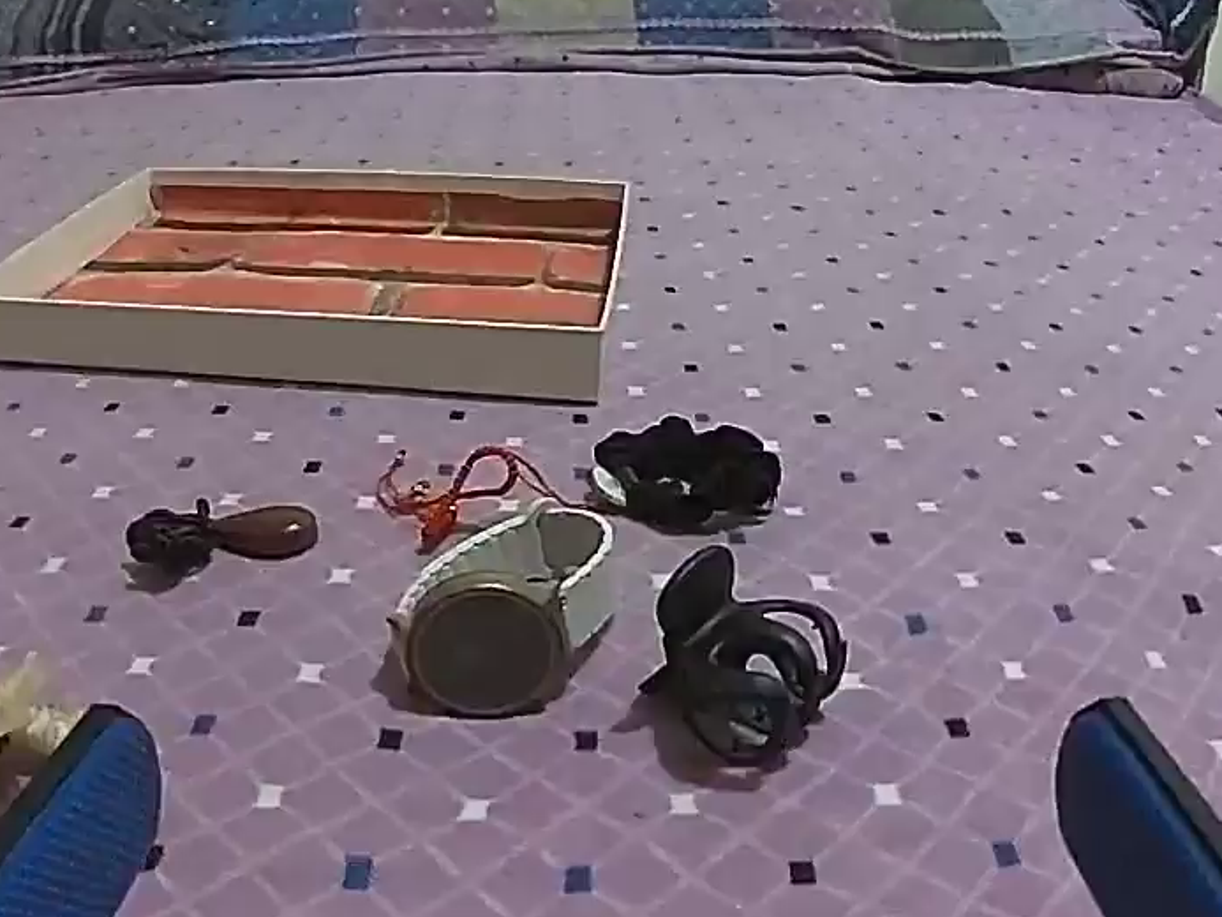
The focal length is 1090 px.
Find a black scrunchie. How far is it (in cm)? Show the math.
Position in the image: (688, 469)
Edges: (595, 475), (780, 475)
Apparent size = 780 - 595 = 185 px
True size ≈ 6.9 cm
Depth = focal length × true size / apparent size = 1090 × 6.9 / 185 = 40.7 cm
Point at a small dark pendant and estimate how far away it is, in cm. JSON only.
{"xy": [221, 535], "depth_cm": 35.8}
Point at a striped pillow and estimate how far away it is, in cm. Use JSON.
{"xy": [424, 2], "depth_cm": 121.1}
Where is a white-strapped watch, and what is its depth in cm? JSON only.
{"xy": [503, 619], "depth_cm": 29.1}
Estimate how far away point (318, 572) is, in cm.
35.0
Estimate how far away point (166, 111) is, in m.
1.048
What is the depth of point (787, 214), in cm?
73.0
